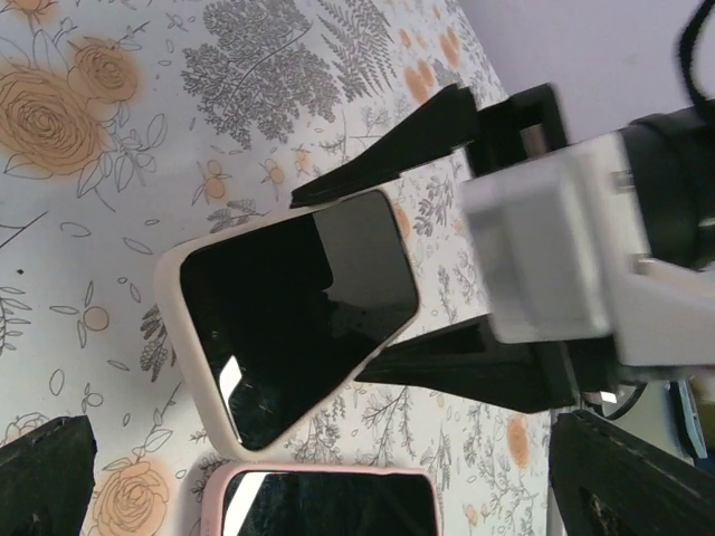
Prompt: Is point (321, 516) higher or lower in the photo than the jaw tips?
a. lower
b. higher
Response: a. lower

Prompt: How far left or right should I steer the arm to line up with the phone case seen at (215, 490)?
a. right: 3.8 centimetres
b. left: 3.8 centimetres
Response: b. left: 3.8 centimetres

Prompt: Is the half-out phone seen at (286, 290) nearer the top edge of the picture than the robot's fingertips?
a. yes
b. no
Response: a. yes

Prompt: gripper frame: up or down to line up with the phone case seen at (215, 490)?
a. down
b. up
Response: a. down

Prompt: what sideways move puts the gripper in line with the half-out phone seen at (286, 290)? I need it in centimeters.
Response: Left: 1.2 centimetres.

